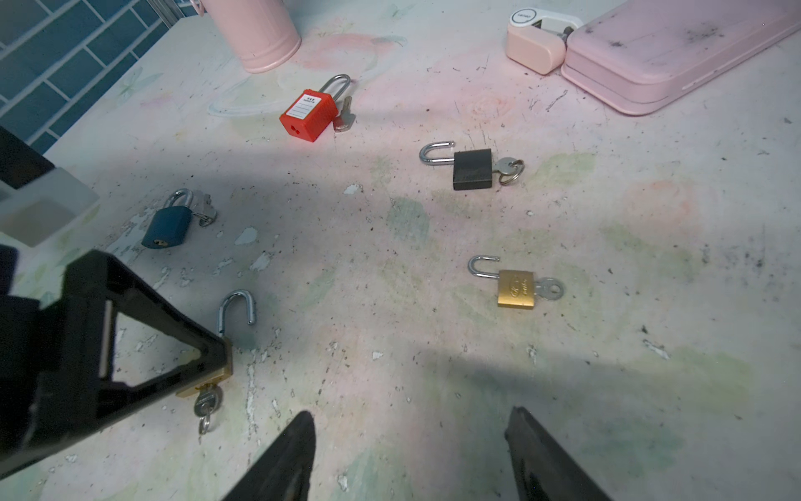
**Question:** Using camera axes x forward, y left, z up, what displacement in cm would take the gripper's fingertips to the small key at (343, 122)?
**Answer:** (19.5, 6.5, 18.5)

